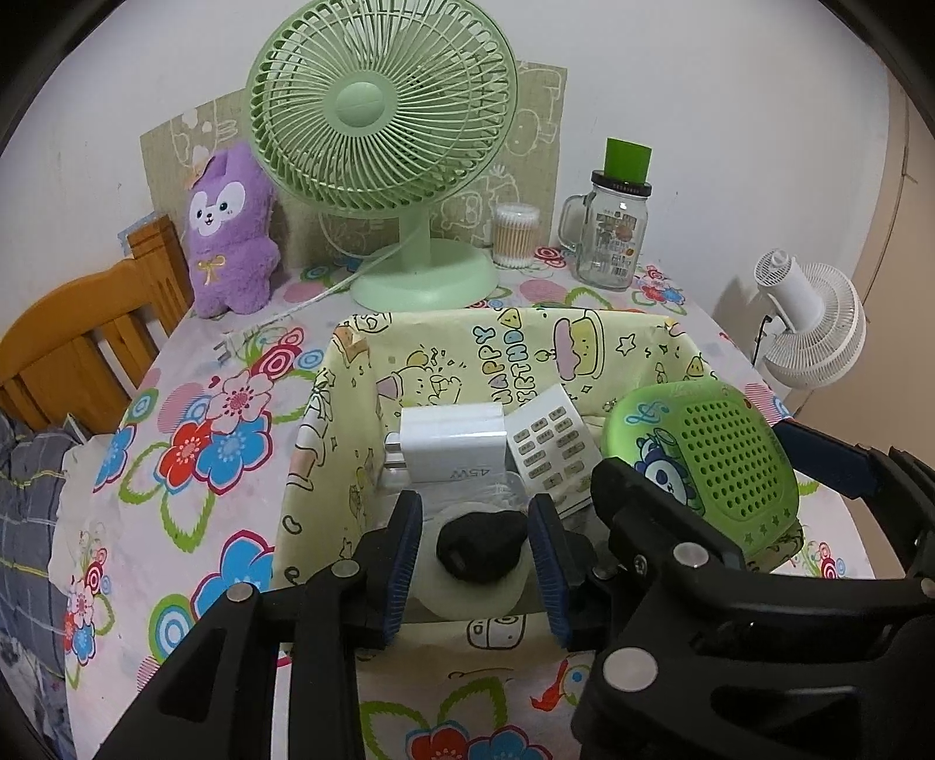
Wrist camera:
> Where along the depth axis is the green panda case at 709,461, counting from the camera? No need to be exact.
around 10 cm
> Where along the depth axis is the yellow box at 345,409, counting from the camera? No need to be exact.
around 16 cm
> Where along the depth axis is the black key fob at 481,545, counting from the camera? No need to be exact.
around 11 cm
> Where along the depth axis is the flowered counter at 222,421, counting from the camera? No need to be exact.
around 26 cm
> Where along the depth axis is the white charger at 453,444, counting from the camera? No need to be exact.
around 19 cm
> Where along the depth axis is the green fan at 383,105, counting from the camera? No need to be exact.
around 17 cm
